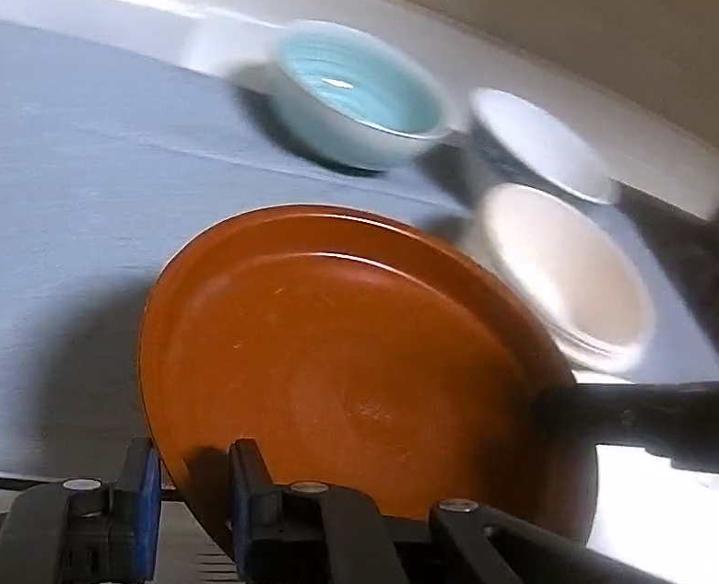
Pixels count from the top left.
Operator: How distant is the point at (361,382) from the point at (164,448)? Use inches. Round it. Write numbers in words.
Robot: three inches
Operator: How distant is the point at (288,29) from the point at (581,177)? Use inches. Round it. Write numbers in words.
Robot: nine inches
Operator: How distant is the point at (146,121) from the point at (363,226)? Use inches. Round it. Write numbers in words.
Robot: seven inches
Operator: Depth of the point at (288,29) minus depth of the point at (164,448)? Use inches. Round it. Write numbers in words.
Robot: eleven inches
Operator: Checking: how far is the point at (324,301) from my camera right now? Use inches. Round it. Write numbers in words.
Robot: nine inches
